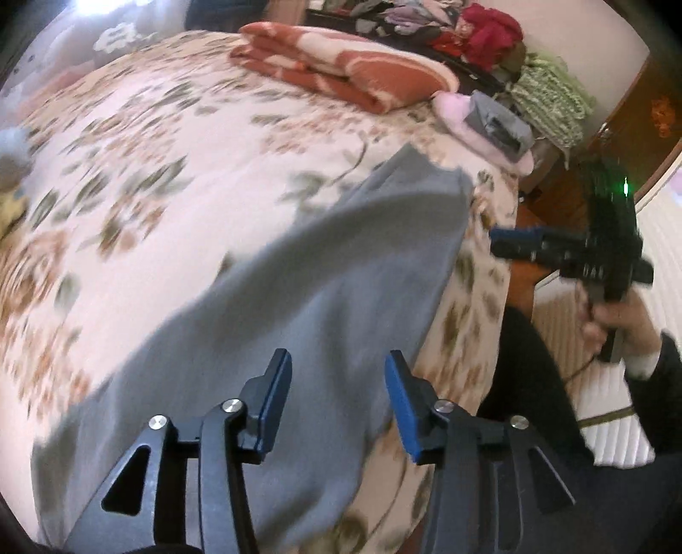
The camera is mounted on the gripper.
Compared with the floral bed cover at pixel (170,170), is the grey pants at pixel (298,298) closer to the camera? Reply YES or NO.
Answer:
YES
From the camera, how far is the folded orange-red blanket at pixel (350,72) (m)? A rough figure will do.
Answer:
0.37 m
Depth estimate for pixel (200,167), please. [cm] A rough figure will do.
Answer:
28 cm
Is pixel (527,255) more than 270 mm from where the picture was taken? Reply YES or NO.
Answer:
NO
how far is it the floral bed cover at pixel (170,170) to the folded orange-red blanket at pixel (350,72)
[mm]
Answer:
368 mm
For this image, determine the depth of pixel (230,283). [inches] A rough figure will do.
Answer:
7 in
